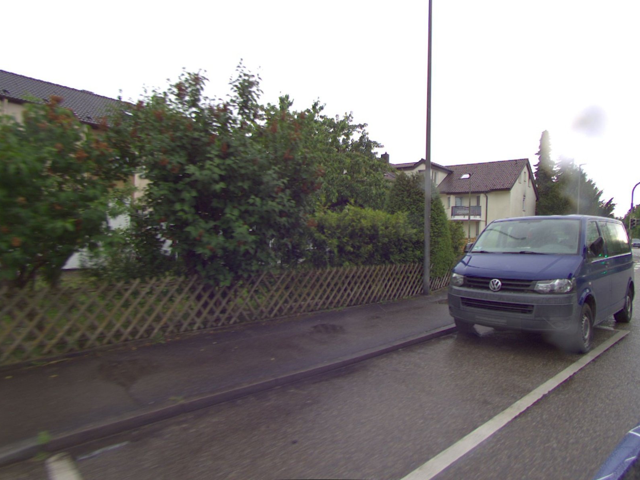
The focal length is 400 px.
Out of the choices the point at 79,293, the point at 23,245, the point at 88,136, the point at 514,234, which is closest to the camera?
the point at 23,245

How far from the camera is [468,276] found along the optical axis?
596 cm

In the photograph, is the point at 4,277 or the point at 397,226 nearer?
the point at 4,277

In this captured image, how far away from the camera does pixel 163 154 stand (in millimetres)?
5480

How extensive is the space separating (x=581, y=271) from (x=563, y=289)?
32cm

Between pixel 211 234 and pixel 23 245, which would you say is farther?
pixel 211 234

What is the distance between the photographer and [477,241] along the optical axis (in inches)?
268

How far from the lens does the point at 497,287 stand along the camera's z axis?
559 centimetres

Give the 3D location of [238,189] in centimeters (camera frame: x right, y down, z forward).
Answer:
(-122, -72, 588)

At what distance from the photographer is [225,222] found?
19.3ft

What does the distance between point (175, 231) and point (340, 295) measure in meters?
3.47

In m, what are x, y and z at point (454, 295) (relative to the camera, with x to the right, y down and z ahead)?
(2.04, 0.81, 6.04)

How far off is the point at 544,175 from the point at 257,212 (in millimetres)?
51316

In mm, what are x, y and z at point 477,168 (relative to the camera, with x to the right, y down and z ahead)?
(17660, -7727, 44374)

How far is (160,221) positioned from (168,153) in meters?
0.91

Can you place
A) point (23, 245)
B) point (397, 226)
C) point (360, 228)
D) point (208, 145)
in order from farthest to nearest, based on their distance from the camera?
point (397, 226), point (360, 228), point (208, 145), point (23, 245)

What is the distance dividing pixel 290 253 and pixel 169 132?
3.34 metres

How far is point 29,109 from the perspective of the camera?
4.93 meters

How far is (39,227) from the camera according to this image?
4.34m

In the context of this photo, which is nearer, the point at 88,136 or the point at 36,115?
the point at 36,115

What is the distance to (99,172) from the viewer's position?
538cm

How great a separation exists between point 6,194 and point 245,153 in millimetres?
3210

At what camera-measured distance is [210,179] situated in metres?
5.51
